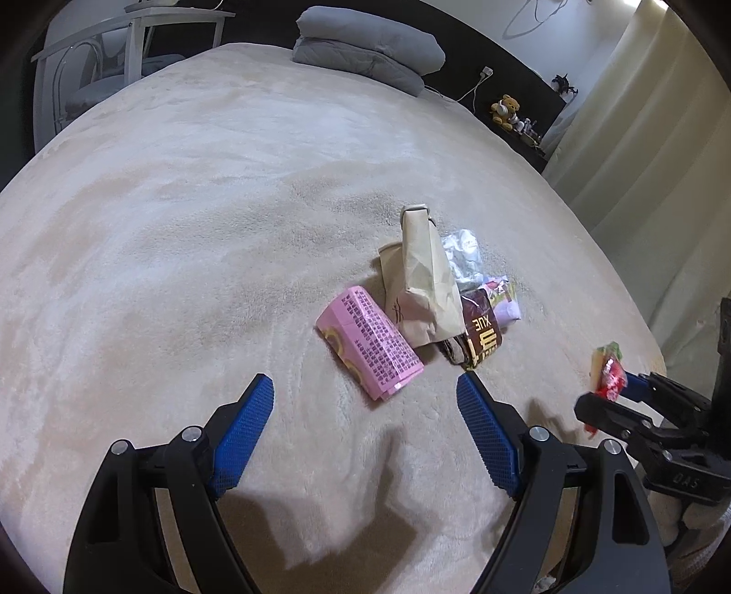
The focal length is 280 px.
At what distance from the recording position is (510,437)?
0.229 ft

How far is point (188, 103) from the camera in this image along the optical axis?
0.29m

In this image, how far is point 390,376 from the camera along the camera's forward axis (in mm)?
142

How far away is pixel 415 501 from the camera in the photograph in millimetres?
131

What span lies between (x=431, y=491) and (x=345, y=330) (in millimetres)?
109

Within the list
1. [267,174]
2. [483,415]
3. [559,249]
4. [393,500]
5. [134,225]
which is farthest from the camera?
[559,249]

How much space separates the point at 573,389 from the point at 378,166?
340 millimetres

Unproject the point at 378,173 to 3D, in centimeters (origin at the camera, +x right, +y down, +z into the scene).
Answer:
(1.1, -14.8, 29.2)

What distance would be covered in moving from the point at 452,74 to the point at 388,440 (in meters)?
1.93

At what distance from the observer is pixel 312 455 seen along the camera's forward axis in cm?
12.2

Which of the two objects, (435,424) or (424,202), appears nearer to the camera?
(435,424)

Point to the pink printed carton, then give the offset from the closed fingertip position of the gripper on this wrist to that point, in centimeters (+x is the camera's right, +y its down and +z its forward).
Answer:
[370, 341], offset (0.2, -1.6, 1.9)

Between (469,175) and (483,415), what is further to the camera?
(469,175)

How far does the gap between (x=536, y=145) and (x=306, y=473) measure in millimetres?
2221

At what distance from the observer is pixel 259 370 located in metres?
0.14

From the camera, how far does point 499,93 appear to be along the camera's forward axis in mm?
1363

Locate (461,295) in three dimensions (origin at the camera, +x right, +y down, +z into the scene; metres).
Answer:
(0.075, -0.008, 0.219)

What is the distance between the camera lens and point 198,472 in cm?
5.6
